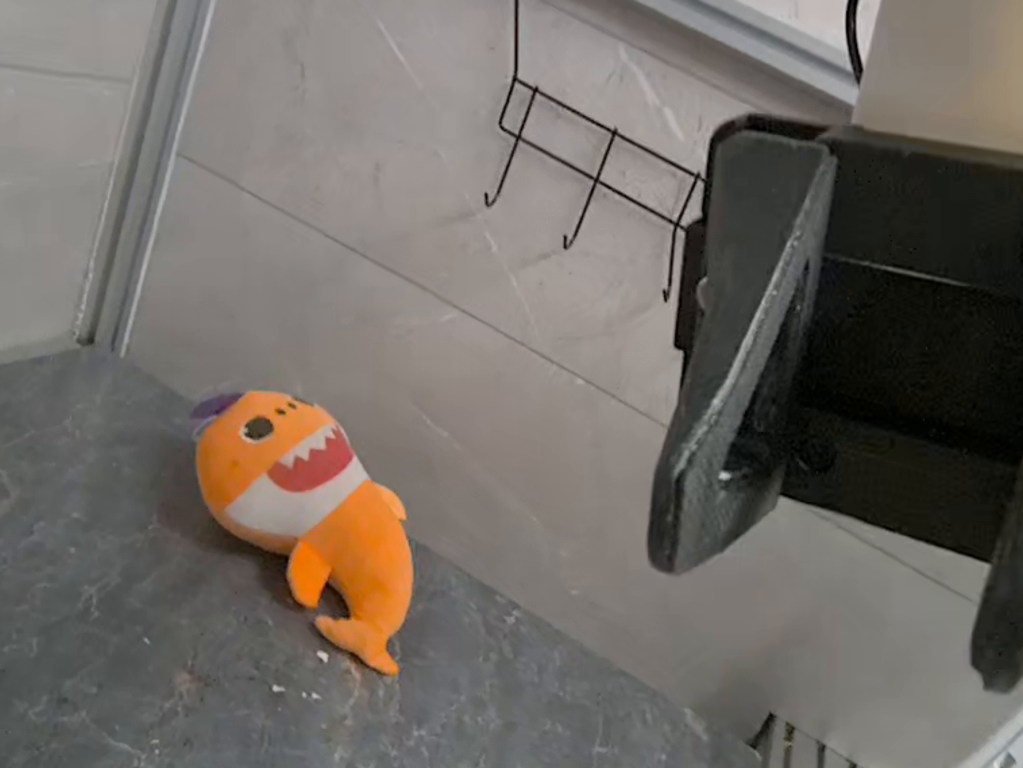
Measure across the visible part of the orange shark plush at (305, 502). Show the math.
True size ≈ 21.3 cm
Endpoints: (210, 399), (406, 613)
Size in the image = √((406 - 210)² + (613 - 399)²) = 290 px
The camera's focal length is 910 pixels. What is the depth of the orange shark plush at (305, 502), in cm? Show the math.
Distance from the camera = focal length × true size / size in the image = 910 × 21.3 / 290 = 66.8 cm
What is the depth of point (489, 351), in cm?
81.6
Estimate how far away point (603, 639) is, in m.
0.837
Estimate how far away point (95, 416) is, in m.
0.754
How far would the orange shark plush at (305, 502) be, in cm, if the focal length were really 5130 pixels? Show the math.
Distance from the camera = focal length × true size / size in the image = 5130 × 21.3 / 290 = 376.8 cm
